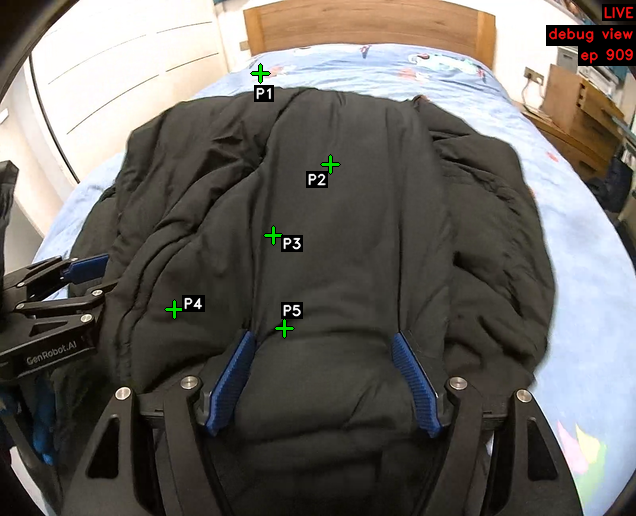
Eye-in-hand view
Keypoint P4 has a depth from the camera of 10.2 centimetres.
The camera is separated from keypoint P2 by 12.7 centimetres.
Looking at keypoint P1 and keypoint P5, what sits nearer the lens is keypoint P5.
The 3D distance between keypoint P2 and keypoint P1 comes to 104.2 centimetres.
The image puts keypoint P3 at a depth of 12.0 centimetres.
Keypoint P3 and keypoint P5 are 4.6 centimetres apart.
